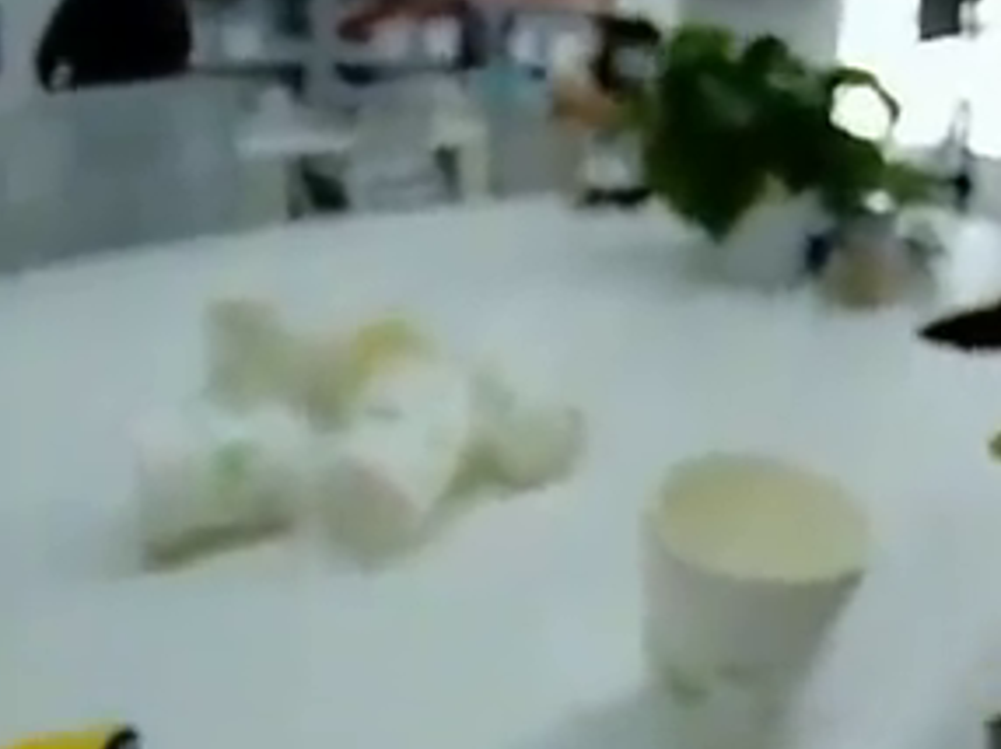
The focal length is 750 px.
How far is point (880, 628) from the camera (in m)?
0.303
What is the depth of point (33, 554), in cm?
31.5
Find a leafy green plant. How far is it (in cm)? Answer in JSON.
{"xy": [736, 117], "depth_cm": 71.9}
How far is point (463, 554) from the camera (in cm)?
34.9
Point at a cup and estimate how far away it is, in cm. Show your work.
Pixel: (722, 502)
Edges: (673, 716), (790, 466)
Span in the image = sqrt((790 - 673)**2 + (716 - 466)**2) = 276 px
Physical span ~ 9.2 cm
Depth = focal length * physical span / span in the image = 750 * 9.2 / 276 = 25.0 cm
